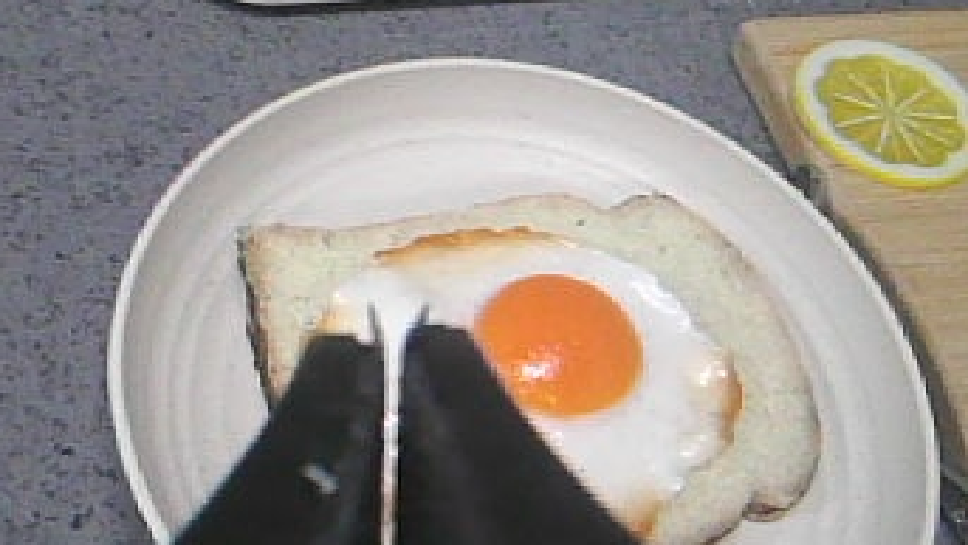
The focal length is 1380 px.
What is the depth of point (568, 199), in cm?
37.9
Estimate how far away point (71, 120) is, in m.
0.397
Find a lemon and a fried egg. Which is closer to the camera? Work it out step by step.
Lemon: at (881, 105), depth ≈ 42.7 cm
Fried egg: at (630, 393), depth ≈ 33.2 cm
Compare the depths: 33.2 < 42.7
Closer to the camera: fried egg
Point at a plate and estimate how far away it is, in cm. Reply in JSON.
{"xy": [373, 145], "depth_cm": 39.4}
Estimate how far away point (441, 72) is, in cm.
39.8
